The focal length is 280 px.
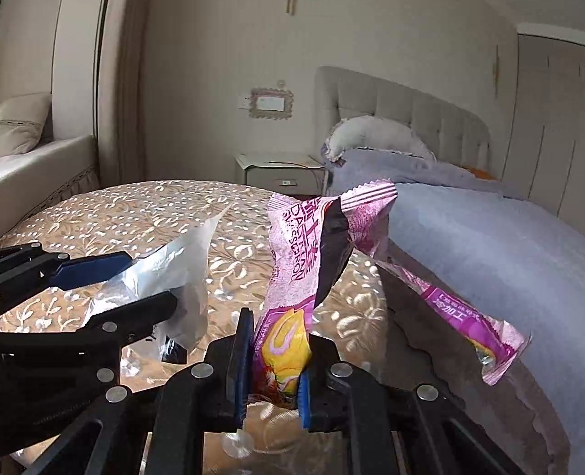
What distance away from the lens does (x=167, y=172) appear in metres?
1.58

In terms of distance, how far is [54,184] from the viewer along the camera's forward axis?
65.1 centimetres

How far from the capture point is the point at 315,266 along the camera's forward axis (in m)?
0.09

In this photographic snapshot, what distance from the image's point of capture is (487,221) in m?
0.91

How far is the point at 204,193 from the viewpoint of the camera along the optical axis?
0.67 metres

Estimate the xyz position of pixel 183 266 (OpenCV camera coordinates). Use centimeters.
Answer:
(-5.2, 1.4, 12.6)

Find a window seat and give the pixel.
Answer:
(27,169)

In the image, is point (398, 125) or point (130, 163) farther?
point (398, 125)

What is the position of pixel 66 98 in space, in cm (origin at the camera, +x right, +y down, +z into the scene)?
(-103.6, -67.8, 86.8)

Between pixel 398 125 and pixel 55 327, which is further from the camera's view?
pixel 398 125

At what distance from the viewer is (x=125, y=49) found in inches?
34.08

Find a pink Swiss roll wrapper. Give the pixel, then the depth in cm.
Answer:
(300, 260), 10.1 cm

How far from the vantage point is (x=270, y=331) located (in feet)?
0.30

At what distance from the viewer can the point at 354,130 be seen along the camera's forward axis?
1542 millimetres

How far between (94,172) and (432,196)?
1476 millimetres

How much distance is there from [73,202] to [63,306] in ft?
1.41

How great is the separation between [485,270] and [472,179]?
1222mm

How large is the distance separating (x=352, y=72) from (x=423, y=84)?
27.56 inches

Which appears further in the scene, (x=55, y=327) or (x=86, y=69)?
(x=86, y=69)
